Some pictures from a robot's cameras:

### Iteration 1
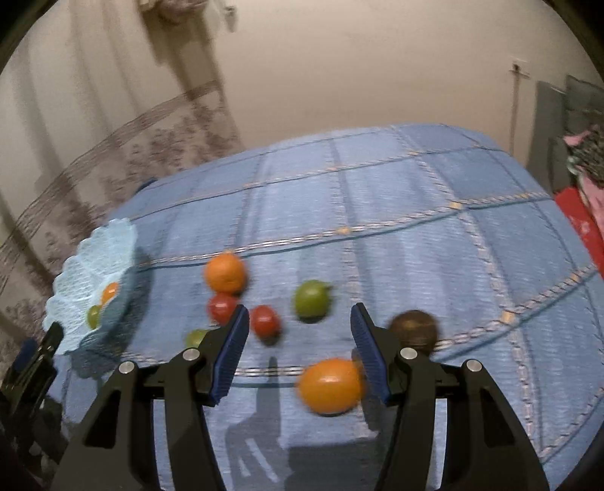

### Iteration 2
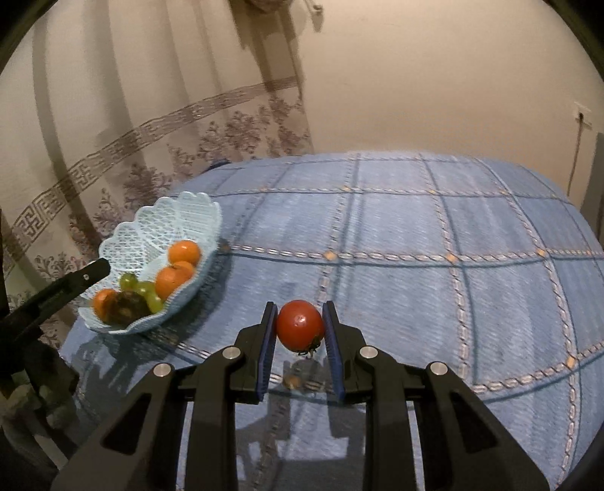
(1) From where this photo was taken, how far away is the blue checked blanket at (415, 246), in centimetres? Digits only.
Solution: 22.0
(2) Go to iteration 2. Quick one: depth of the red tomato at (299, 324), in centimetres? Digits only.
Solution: 10.3
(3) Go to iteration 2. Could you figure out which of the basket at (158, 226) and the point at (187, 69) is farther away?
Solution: point at (187, 69)
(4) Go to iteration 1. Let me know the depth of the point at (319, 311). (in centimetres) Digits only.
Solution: 16.7
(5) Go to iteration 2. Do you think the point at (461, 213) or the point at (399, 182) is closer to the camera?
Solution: point at (461, 213)
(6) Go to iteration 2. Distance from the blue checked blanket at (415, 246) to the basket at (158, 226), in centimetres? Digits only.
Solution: 34.0
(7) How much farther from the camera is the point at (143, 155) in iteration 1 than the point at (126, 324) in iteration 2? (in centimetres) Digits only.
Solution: 34.4
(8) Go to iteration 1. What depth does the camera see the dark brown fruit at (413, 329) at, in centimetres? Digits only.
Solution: 13.1
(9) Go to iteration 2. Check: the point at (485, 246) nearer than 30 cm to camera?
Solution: yes
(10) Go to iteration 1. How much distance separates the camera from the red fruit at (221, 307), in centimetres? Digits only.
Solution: 17.6
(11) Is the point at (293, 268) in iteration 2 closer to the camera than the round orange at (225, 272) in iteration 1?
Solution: no
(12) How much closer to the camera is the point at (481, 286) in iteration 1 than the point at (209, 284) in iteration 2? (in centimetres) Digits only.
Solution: 9.0
